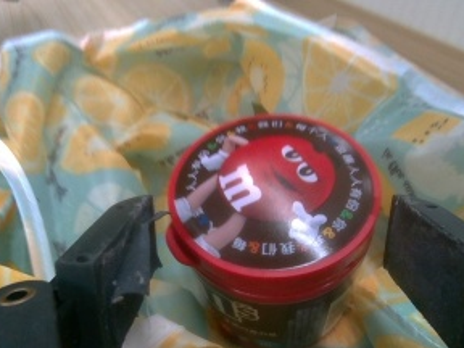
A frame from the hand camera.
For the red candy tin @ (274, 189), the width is 48 mm.
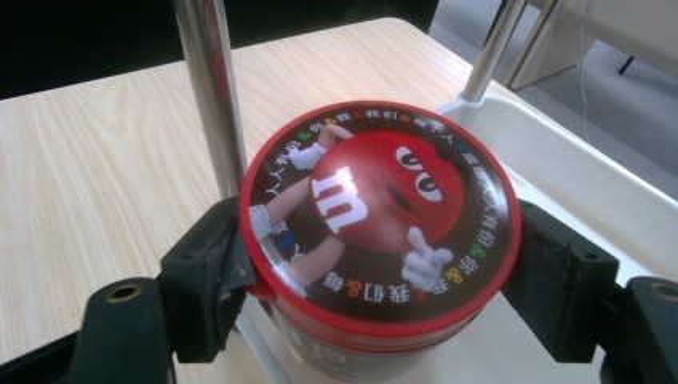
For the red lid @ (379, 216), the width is 63 mm.
